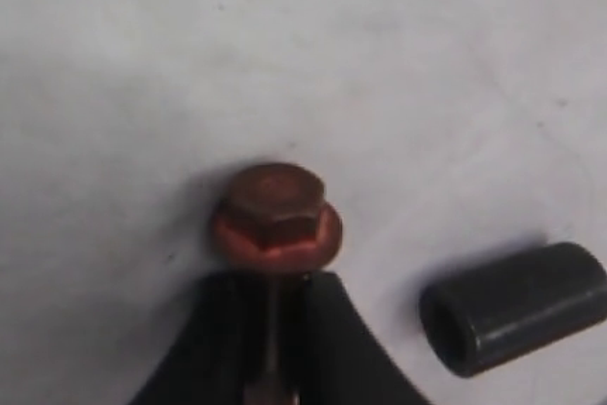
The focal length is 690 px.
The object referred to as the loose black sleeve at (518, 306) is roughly 40 millimeters long.
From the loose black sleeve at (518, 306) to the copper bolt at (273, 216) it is 67 millimeters.
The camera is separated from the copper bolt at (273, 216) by 101 millimeters.
